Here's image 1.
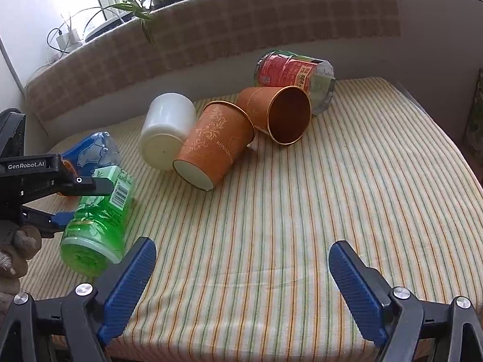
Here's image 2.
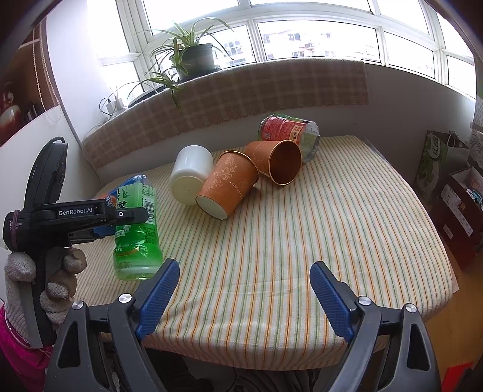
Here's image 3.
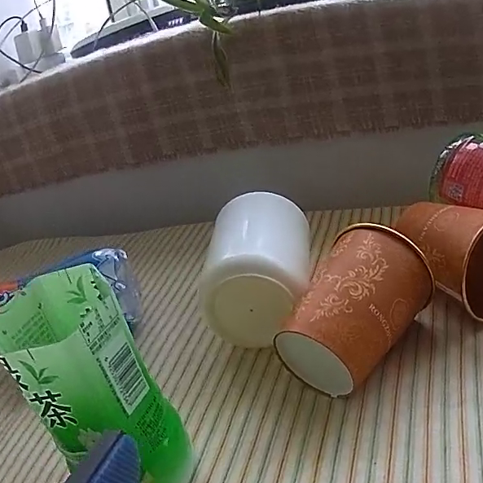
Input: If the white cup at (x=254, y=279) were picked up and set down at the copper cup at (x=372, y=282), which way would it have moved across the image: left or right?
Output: right
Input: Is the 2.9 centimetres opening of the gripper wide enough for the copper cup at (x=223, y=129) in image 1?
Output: no
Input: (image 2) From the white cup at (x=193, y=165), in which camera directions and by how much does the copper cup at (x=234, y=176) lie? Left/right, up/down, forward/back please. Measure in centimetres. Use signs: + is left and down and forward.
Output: [-6.6, 2.4, -3.0]
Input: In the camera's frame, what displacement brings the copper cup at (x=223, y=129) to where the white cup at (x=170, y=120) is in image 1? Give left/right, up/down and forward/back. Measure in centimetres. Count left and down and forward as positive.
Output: [6.8, -1.8, 2.7]
